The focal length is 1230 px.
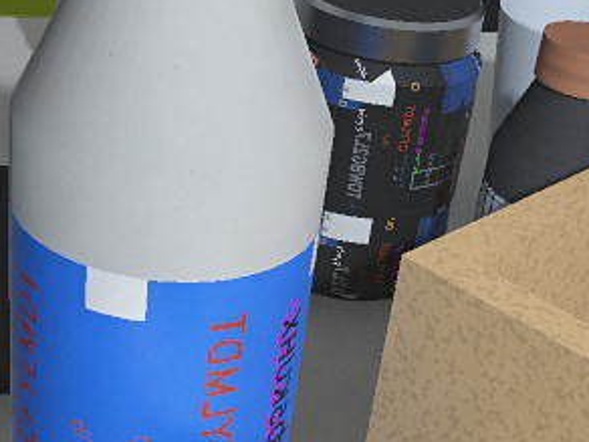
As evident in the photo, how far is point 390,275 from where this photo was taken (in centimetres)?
44.3

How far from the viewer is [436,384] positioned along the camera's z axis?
24.5cm

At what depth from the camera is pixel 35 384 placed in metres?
0.248

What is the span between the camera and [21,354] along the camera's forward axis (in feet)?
0.820

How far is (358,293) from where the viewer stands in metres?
0.444

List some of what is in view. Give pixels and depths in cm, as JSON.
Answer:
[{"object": "jar", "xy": [388, 112], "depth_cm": 41.0}, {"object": "bottle", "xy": [162, 188], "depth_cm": 21.6}]

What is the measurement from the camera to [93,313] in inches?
9.07
